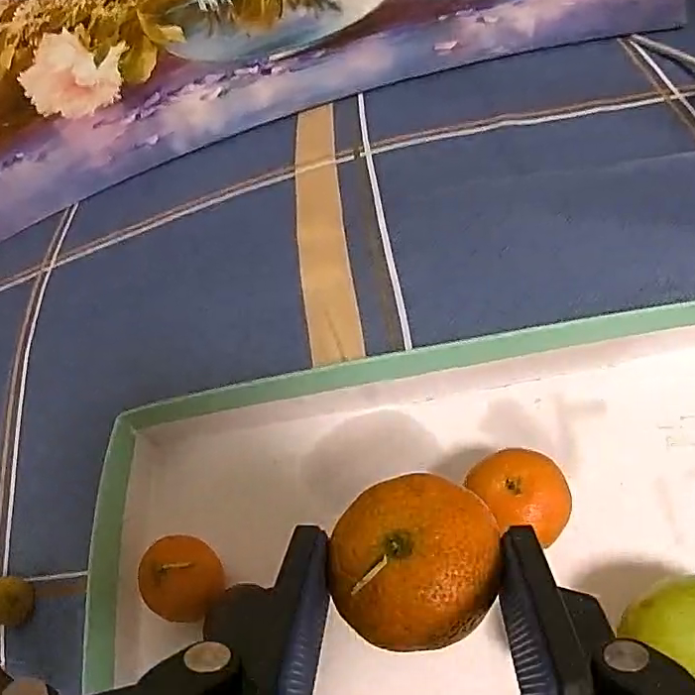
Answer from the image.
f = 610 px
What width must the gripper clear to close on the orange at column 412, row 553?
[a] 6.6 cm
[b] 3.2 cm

b

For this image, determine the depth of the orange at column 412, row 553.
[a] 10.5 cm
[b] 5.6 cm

a

